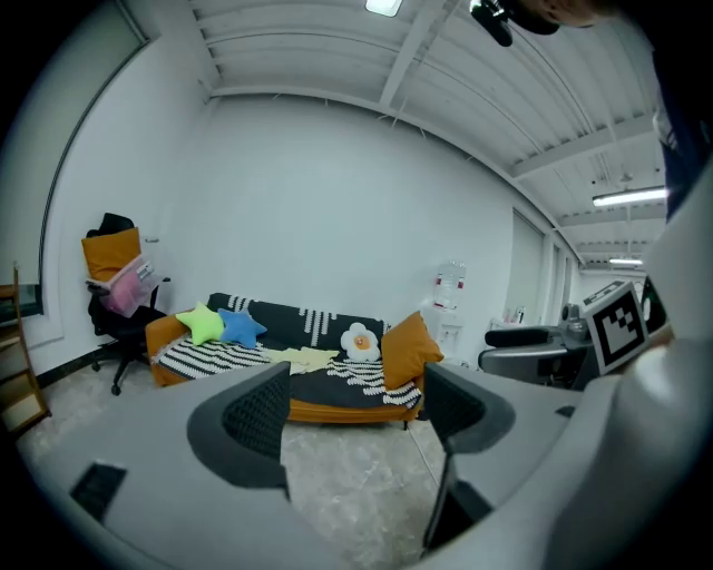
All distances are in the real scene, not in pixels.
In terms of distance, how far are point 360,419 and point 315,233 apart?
1361 mm

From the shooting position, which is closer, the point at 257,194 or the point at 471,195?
the point at 257,194

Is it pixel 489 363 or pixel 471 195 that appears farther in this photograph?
pixel 471 195

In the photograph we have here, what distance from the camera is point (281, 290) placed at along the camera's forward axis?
4.258 feet

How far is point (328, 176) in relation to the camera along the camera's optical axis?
1.32m

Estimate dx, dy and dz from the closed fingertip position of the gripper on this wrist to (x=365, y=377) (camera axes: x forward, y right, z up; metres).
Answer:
(0.827, 0.027, -0.505)

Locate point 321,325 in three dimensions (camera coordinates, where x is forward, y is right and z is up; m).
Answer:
(1.295, -0.308, -0.320)

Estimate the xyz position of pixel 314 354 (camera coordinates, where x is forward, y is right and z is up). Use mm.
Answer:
(1098, -316, -482)

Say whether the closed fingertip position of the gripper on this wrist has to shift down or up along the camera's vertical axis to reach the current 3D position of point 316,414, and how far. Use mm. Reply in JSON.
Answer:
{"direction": "down", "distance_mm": 620}

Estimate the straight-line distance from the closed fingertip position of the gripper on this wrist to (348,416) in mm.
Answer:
944

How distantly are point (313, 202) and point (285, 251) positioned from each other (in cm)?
47.9

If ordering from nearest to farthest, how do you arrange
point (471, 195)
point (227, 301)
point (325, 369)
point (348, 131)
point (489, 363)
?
point (489, 363) → point (325, 369) → point (227, 301) → point (348, 131) → point (471, 195)

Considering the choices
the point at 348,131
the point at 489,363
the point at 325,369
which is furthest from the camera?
the point at 348,131

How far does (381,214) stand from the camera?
146.0 cm

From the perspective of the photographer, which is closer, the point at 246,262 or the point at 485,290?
the point at 246,262

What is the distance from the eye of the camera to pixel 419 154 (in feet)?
4.96

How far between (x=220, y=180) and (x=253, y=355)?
1.50m

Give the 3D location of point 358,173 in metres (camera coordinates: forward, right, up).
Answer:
(1.383, -0.019, 1.041)

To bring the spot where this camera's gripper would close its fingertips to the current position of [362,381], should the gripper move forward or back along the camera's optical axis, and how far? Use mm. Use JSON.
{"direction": "forward", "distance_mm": 793}

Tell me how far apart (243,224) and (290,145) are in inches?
33.37

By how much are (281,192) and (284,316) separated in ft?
3.42

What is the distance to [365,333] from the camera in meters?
1.31

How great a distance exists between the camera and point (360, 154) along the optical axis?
1.37 metres

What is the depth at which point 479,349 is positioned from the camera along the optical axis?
183.5cm

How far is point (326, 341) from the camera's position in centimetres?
127.9

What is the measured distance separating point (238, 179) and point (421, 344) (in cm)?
190.8

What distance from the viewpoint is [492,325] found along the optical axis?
6.004ft
